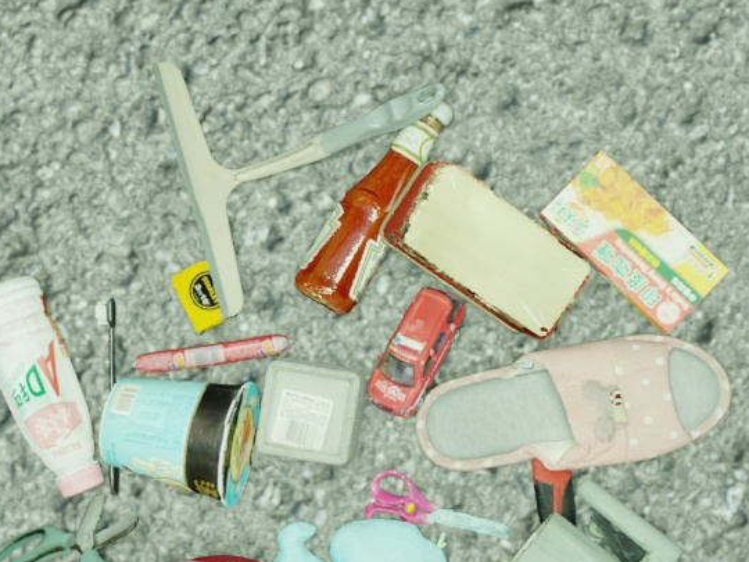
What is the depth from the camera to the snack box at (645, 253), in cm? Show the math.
Edge pixels: (570, 181), (698, 305)
True span across the view ~ 15.7 cm
Apparent span = sqrt((698 - 570)**2 + (305 - 181)**2) = 178 px
Focal length ~ 1270 px
Distance from the camera = focal length * true span / apparent span = 1270 * 15.7 / 178 = 112.0 cm
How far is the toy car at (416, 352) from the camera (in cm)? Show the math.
Edge pixels: (447, 293), (385, 411)
True span across the view ~ 11.8 cm
Apparent span = sqrt((447 - 385)**2 + (411 - 293)**2) = 133 px
Distance from the camera = focal length * true span / apparent span = 1270 * 11.8 / 133 = 112.7 cm
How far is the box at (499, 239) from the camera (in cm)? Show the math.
Edge pixels: (406, 191), (570, 306)
True span across the view ~ 17.0 cm
Apparent span = sqrt((570 - 406)**2 + (306 - 191)**2) = 200 px
Distance from the camera = focal length * true span / apparent span = 1270 * 17.0 / 200 = 108.0 cm
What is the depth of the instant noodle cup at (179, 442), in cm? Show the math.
Edge pixels: (98, 442), (255, 442)
True span across the view ~ 13.8 cm
Apparent span = 255 - 98 = 157 px
Distance from the camera = focal length * true span / apparent span = 1270 * 13.8 / 157 = 111.6 cm
